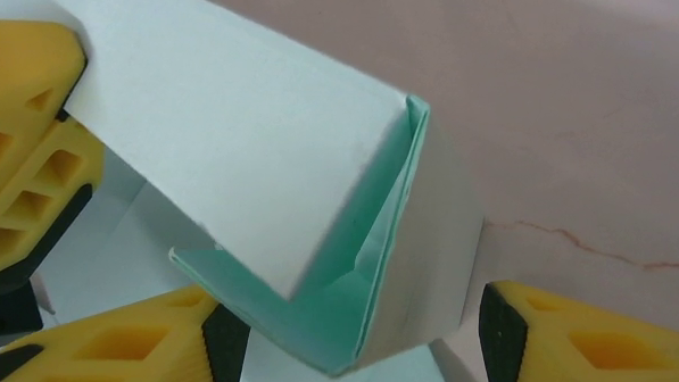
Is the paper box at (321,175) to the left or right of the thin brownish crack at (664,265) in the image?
Left.
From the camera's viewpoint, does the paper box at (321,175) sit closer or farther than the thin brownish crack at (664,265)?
Closer.
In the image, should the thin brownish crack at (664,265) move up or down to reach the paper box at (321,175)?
Up.
